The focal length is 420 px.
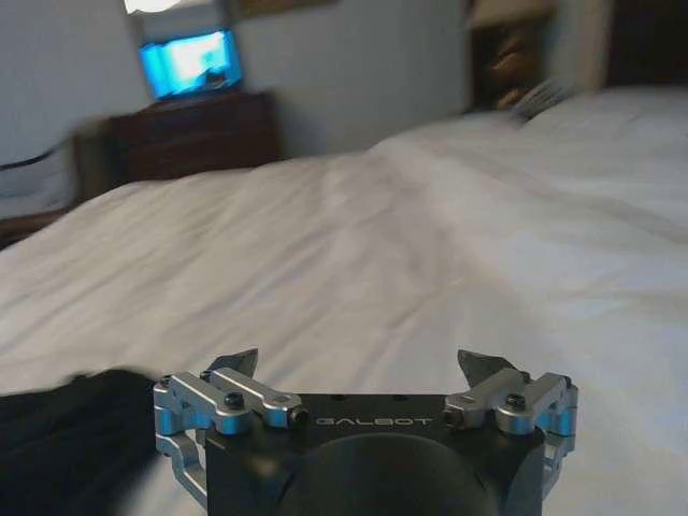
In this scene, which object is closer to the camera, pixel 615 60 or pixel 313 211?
pixel 313 211

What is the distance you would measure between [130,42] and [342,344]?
3502mm

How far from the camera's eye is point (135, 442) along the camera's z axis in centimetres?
39.8

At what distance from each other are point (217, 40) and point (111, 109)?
1.001 m

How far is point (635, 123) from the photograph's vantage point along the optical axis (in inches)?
45.94

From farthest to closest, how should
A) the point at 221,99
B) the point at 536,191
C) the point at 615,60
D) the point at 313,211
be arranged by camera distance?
the point at 221,99
the point at 615,60
the point at 313,211
the point at 536,191

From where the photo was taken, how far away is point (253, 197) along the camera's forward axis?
1.208 m

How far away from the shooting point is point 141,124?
2.922 metres

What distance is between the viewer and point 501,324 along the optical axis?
489 mm

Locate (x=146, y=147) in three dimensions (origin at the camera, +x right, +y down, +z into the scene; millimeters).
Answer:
(-1366, -809, 2986)

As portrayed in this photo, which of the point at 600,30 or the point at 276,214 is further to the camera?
the point at 600,30

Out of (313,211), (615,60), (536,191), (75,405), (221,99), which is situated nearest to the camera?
(75,405)

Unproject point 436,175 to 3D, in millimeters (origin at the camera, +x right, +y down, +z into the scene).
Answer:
(223, -194, 954)

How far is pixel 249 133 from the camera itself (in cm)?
301.1

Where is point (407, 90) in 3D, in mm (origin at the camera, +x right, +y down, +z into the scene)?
(566, -1395, 3434)

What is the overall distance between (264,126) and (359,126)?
34.72 inches

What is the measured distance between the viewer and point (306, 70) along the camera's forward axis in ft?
10.871

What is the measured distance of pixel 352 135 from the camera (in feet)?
11.611

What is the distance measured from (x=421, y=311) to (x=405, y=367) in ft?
0.357

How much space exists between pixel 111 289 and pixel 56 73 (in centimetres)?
332.1

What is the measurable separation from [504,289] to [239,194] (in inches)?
36.05

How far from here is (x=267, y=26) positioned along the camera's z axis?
3.172 meters
